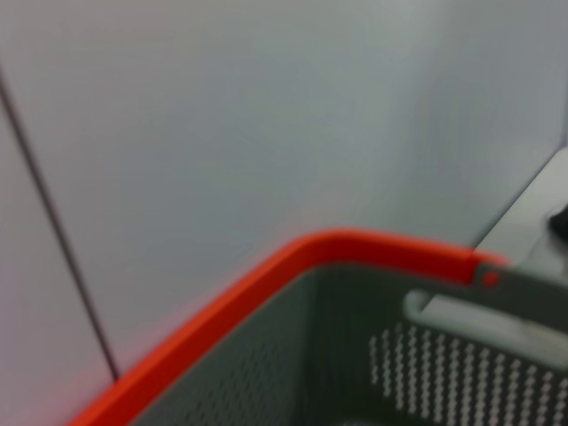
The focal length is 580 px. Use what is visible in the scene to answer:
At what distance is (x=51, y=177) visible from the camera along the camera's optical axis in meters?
0.25

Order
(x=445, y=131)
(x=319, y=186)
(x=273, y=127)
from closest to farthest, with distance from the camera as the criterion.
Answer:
(x=273, y=127), (x=319, y=186), (x=445, y=131)

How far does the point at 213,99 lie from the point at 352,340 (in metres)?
0.22

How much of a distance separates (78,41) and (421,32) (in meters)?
0.31

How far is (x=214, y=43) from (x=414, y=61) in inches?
8.86

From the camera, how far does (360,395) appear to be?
1.539 feet

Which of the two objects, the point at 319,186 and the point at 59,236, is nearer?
the point at 59,236

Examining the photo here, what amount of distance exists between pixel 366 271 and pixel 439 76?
0.21 metres

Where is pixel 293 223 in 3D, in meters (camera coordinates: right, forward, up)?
(0.006, 0.402, -0.007)

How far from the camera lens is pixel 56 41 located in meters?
0.24

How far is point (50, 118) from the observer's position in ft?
0.80

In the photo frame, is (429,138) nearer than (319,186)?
No

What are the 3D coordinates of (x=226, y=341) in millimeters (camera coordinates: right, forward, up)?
(-36, 363, -80)

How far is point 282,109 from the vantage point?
0.36 m

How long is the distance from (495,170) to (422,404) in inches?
13.31

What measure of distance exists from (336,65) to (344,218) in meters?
0.12

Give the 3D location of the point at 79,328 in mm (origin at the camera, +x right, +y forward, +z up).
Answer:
(-100, 285, -56)

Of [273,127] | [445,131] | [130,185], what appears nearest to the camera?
[130,185]

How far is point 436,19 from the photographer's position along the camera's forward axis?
48.6cm

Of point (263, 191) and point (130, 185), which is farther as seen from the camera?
point (263, 191)

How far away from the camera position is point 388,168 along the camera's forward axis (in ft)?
1.60

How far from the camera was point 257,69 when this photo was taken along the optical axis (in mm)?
335

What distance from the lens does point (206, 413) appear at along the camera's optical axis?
1.188 feet
